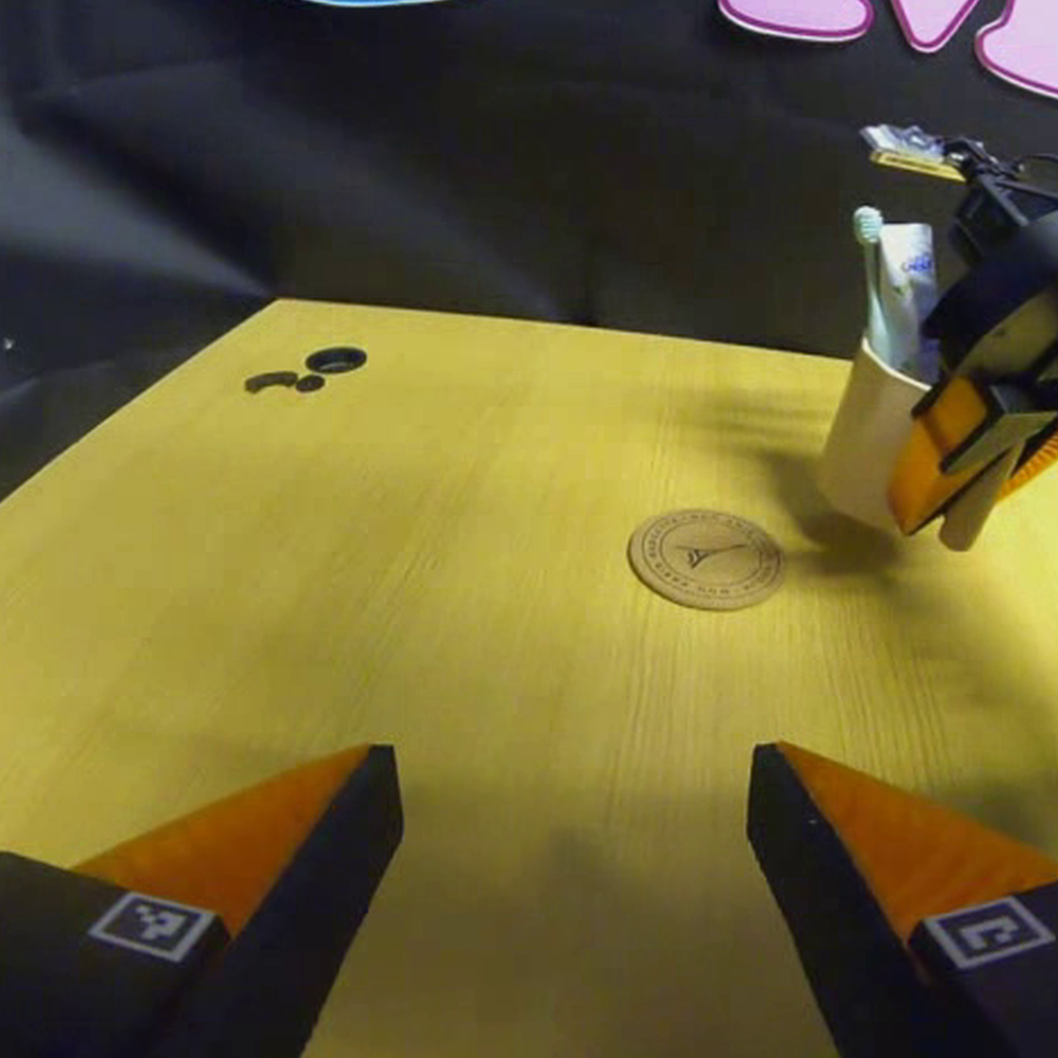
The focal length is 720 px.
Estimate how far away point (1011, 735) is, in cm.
27.8
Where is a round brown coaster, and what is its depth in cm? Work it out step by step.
Location: (701, 552)
Edge pixels: (629, 559), (783, 559)
Size in the image = 783 − 629 = 154 px
True size ≈ 8.8 cm
Distance = focal length × true size / size in the image = 720 × 8.8 / 154 = 41.1 cm
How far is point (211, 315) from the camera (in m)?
0.654
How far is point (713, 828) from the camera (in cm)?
24.0
